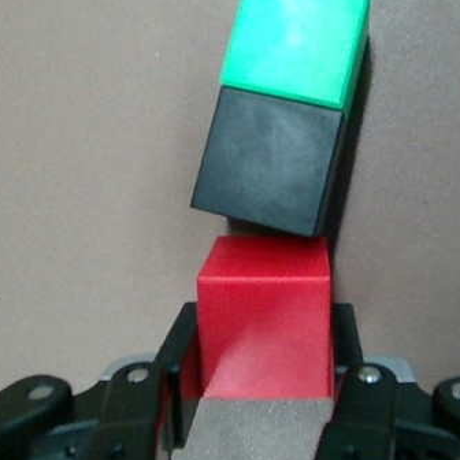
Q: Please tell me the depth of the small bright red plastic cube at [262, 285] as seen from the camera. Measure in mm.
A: 138 mm
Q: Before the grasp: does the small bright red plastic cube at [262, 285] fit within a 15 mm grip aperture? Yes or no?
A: no
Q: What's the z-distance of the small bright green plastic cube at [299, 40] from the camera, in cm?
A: 15.3 cm
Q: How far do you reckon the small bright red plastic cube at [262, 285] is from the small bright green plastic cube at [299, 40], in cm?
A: 6.9 cm
